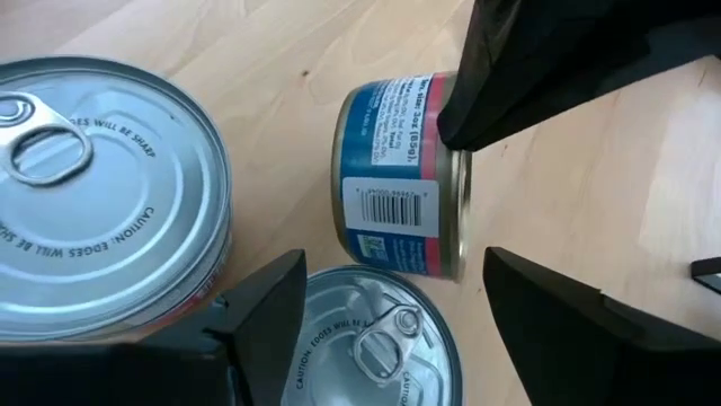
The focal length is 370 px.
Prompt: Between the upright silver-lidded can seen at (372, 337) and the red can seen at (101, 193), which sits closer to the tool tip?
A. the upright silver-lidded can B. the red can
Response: A

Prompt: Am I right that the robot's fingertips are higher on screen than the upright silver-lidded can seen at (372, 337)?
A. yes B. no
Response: A

